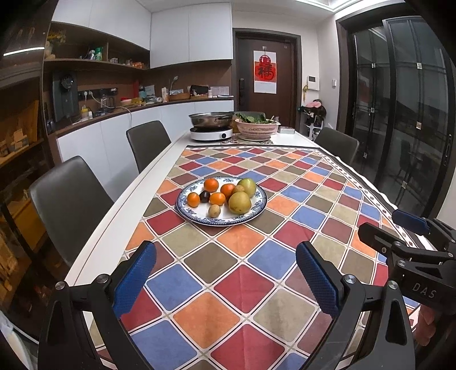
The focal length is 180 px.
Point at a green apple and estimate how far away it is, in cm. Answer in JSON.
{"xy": [247, 186], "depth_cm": 42.0}
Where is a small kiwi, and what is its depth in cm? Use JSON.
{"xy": [214, 210], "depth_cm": 36.9}
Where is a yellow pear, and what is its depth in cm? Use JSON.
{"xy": [240, 202], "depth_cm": 36.6}
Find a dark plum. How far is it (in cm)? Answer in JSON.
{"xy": [204, 196], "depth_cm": 41.8}
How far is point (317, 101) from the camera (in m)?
1.928
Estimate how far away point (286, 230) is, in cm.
34.0
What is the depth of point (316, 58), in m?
1.698
